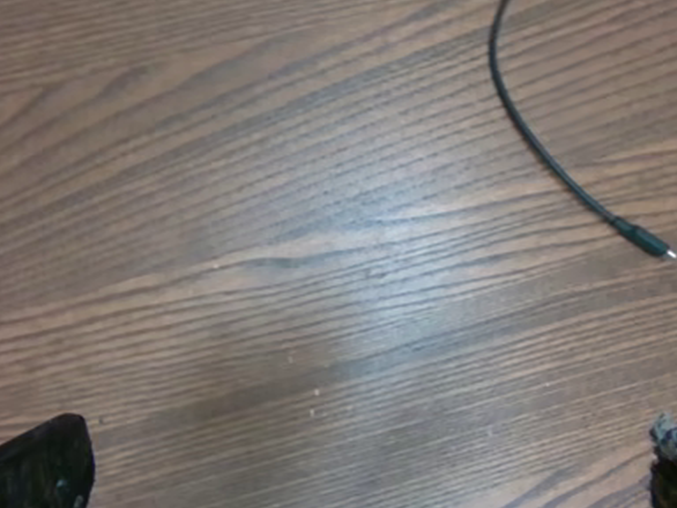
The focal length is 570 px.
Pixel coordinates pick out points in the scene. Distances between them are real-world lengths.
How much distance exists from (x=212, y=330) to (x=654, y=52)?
1.035 feet

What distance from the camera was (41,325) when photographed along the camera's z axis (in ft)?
1.04

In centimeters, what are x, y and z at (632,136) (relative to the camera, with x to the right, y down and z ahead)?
(17.9, -7.1, 33.5)

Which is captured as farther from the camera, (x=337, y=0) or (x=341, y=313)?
(x=337, y=0)

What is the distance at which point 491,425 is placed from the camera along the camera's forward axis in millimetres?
312

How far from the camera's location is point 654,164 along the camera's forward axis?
332mm

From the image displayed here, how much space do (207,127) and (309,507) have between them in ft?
0.71

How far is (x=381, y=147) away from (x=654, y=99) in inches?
6.83

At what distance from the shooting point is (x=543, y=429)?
12.30 inches

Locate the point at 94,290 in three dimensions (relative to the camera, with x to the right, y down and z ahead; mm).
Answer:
(-131, 19, 319)

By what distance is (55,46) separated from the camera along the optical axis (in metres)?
0.34

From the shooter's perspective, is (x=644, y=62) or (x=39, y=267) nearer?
(x=39, y=267)

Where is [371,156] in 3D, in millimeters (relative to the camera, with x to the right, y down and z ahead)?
(19, -56, 330)

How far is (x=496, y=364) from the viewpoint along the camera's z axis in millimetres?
317

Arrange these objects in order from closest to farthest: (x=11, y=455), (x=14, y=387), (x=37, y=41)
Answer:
(x=11, y=455)
(x=14, y=387)
(x=37, y=41)

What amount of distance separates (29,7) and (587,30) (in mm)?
332

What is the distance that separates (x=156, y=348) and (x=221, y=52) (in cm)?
17.2

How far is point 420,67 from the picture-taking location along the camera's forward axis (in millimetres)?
338

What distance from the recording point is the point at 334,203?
32.7 cm

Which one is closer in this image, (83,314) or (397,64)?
(83,314)

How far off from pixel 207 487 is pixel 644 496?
24.0 centimetres

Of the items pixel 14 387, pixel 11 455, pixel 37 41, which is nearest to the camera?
pixel 11 455

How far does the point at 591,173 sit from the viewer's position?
331 millimetres
